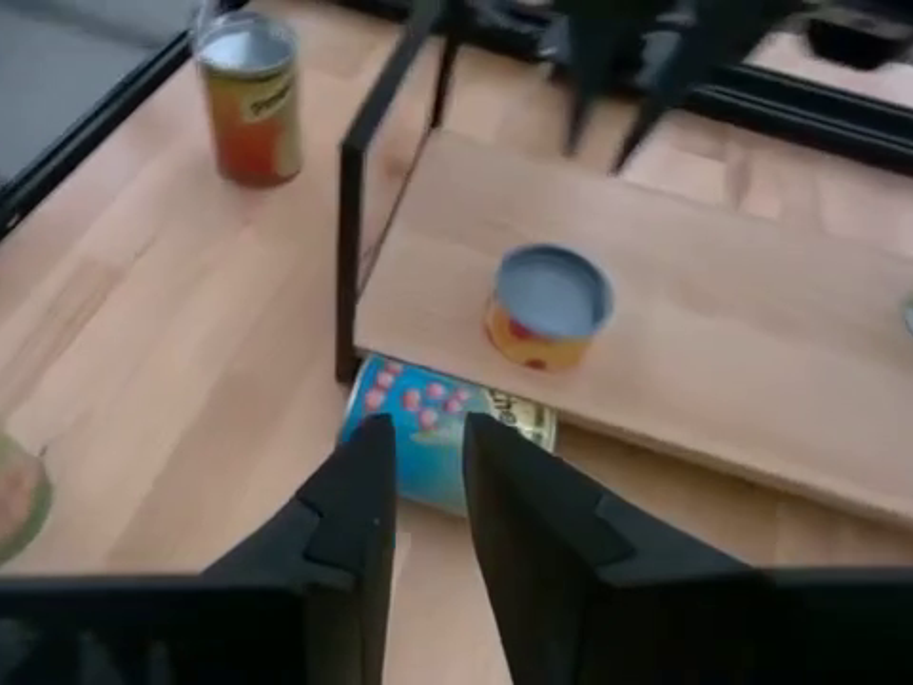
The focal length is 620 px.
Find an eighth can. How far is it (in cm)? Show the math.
Pixel: (248, 44)
Edge pixels: (209, 101), (296, 96)
Apparent size = √((296 - 209)² + (101 - 96)²) = 87 px
Actual size ≈ 5.7 cm
Depth = focal length × actual size / apparent size = 620 × 5.7 / 87 = 40.6 cm
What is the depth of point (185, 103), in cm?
50.8
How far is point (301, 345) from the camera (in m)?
0.390
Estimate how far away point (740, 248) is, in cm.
40.5
